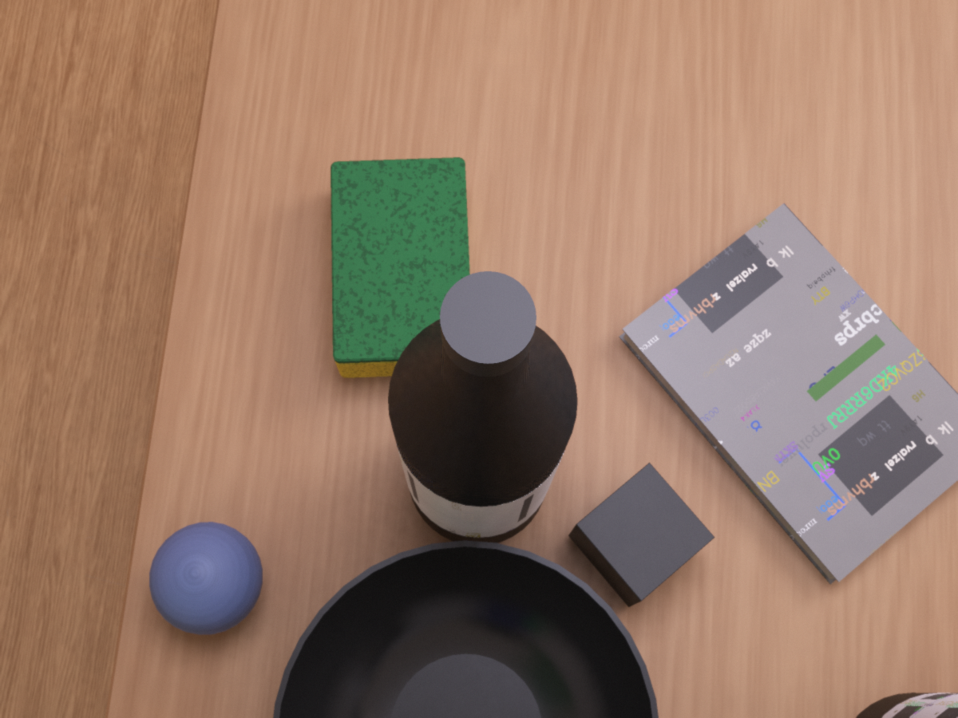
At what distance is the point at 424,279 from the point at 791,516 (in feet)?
0.761

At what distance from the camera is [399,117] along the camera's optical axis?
73.0 centimetres

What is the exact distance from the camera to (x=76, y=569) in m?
1.256

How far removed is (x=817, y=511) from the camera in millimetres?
657

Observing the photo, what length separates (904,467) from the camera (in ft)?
2.178

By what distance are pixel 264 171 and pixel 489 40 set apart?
156mm

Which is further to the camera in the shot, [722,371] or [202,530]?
[722,371]

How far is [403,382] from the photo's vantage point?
0.482m

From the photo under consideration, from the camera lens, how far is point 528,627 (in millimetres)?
644

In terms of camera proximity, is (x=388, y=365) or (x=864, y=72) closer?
(x=388, y=365)

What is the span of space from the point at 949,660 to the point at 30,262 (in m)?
1.036

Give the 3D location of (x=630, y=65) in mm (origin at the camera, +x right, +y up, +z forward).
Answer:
(90, 175, 741)

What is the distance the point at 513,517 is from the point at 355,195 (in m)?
0.207

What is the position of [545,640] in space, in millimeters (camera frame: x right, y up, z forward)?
(34, -146, 642)

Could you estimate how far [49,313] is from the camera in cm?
132.4

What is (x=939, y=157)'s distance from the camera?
0.728 m

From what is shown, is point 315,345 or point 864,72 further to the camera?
point 864,72

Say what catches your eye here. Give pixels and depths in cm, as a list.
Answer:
- bottle (481, 411): 44.3 cm
- sponge (393, 254): 66.7 cm
